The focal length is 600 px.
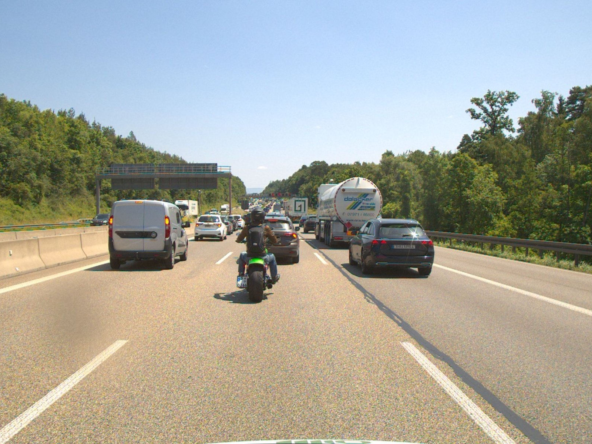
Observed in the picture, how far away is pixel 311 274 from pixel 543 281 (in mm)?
5858

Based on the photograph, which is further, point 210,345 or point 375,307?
point 375,307

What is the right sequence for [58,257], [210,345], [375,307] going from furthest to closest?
1. [58,257]
2. [375,307]
3. [210,345]

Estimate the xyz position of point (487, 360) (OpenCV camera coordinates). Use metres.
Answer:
(2.07, 1.43, 6.48)

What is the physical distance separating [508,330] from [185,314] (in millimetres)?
4773

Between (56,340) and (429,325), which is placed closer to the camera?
(56,340)

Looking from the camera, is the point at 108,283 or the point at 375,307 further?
the point at 108,283

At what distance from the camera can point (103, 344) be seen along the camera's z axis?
23.4 feet

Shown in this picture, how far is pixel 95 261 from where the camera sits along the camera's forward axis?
19.3 metres

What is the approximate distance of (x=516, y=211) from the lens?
5142 cm

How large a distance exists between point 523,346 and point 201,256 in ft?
53.3

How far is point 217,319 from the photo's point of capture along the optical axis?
29.4 feet

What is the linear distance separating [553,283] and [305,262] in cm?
820

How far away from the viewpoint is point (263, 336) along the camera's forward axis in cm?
773

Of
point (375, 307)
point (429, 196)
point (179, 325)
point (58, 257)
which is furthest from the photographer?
point (429, 196)

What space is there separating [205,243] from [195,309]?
22.4 meters

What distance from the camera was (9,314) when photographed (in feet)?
30.5

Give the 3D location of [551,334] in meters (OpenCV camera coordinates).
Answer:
(3.41, 1.43, 8.00)

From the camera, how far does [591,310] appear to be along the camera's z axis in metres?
10.2

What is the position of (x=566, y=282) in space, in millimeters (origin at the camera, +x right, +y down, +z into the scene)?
(6627, 1403, 14694)

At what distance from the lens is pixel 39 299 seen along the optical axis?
10.8 m

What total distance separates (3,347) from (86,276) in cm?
823

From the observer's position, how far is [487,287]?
13.4 metres
